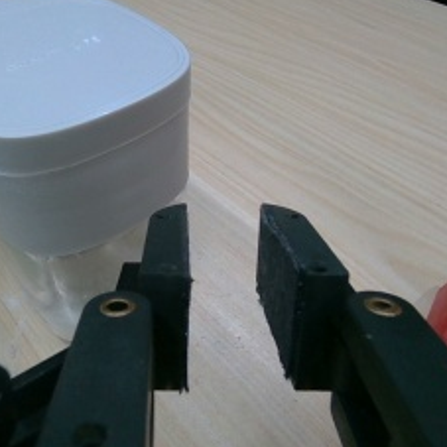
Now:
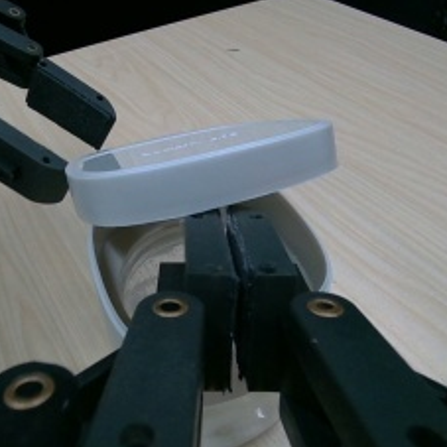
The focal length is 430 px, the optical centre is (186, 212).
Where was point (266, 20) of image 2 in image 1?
out of view
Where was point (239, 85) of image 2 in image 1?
[149, 13]
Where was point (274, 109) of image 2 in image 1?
[183, 32]
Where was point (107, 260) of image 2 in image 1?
moved
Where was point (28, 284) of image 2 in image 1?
out of view
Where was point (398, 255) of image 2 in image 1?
[297, 147]
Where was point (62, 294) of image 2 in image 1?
out of view
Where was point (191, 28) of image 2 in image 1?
out of view
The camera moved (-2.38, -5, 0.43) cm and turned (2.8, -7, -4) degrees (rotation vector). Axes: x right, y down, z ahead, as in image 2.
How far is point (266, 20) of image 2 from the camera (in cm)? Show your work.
Match in image 1: out of view, so can't triangulate
Estimated depth ≈ 54.7 cm
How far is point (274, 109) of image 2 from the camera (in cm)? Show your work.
Match in image 1: (183, 32)
Lens distortion: small
With the camera's turn undone = (183, 32) rotated by (-2.8, 7, 4) degrees = (247, 57)
Parallax in y = 57 - 109 = -52 px
Pixels from centre = 57 - 212 = -155 px
Depth = (focal length * move down - pixels from centre * move ahead) / parallax = (430 * (-5) - (-155) * 0.43) / (-52) = (-2150 - (-66.65)) / (-52) = -2083.35 / (-52) = 40.1 cm
